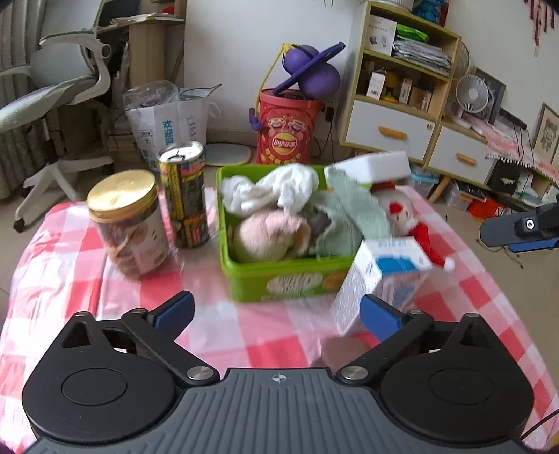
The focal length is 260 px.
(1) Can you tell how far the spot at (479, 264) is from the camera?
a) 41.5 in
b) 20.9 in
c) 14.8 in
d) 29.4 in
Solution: c) 14.8 in
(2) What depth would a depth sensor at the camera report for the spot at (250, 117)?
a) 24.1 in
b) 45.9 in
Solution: b) 45.9 in
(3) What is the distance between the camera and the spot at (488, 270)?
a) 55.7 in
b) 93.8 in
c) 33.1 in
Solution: c) 33.1 in
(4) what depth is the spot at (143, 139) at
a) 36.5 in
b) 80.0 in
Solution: a) 36.5 in
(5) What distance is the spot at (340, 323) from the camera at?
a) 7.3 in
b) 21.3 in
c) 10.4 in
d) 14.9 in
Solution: c) 10.4 in
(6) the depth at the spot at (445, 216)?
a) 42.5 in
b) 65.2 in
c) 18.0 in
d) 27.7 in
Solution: a) 42.5 in
